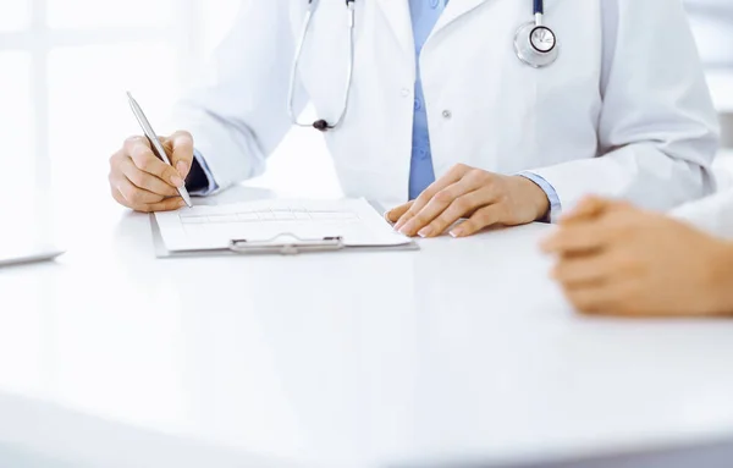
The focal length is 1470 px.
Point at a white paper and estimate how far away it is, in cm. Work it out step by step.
Position in the image: (275, 224)
Endpoints: (158, 224), (407, 238)
Size in the image = √((407 − 158)² + (238 − 224)²) = 249 px
True size ≈ 21.9 cm
Depth = focal length × true size ÷ size in the image = 1470 × 21.9 ÷ 249 = 129.3 cm
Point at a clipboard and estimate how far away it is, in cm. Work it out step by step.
Position in the image: (274, 246)
Endpoints: (154, 246), (418, 246)
Size in the image = 418 − 154 = 264 px
True size ≈ 21.6 cm
Depth = focal length × true size ÷ size in the image = 1470 × 21.6 ÷ 264 = 120.3 cm
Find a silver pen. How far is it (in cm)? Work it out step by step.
Position in the image: (155, 142)
Endpoints: (127, 92), (192, 207)
Size in the image = √((192 − 127)² + (207 − 92)²) = 132 px
True size ≈ 12.4 cm
Depth = focal length × true size ÷ size in the image = 1470 × 12.4 ÷ 132 = 138.1 cm
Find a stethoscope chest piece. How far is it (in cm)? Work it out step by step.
Position in the image: (536, 45)
Endpoints: (519, 27), (552, 62)
Size in the image = √((552 − 519)² + (62 − 27)²) = 48 px
True size ≈ 4.8 cm
Depth = focal length × true size ÷ size in the image = 1470 × 4.8 ÷ 48 = 147.0 cm
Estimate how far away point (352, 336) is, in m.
0.978
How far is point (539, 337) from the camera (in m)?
0.971
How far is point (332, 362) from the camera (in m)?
0.934
